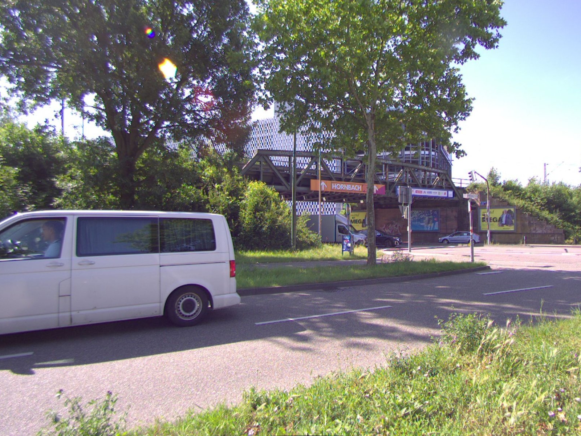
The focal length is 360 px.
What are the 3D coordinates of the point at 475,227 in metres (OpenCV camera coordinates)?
(22.13, 1.07, 41.57)

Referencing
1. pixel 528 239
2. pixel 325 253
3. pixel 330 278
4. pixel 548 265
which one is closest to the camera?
pixel 330 278

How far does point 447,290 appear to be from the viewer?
29.1ft

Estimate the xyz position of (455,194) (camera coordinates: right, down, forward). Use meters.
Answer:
(20.39, -2.75, 43.17)

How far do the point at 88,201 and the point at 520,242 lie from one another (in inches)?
1369

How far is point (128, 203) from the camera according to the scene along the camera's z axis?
19.4 metres

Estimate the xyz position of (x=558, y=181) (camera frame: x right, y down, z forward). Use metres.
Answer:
(35.58, -4.69, 45.72)

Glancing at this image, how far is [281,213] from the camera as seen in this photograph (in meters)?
25.1

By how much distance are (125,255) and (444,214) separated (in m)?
43.8

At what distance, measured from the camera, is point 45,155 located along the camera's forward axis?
21148 mm

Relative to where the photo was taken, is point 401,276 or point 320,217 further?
point 320,217

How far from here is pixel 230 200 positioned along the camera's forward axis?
76.8ft

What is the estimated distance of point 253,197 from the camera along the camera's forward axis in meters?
21.9

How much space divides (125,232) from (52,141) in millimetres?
21070

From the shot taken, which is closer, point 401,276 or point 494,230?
point 401,276

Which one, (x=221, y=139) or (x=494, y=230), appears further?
(x=494, y=230)

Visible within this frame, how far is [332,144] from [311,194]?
24.9m

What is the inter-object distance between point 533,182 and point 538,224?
20.4ft

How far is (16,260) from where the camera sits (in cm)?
506

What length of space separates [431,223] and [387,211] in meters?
5.87

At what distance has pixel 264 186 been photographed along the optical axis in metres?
28.7

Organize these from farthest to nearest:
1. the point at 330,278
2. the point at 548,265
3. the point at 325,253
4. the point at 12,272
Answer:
the point at 325,253
the point at 548,265
the point at 330,278
the point at 12,272

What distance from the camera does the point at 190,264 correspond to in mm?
6018
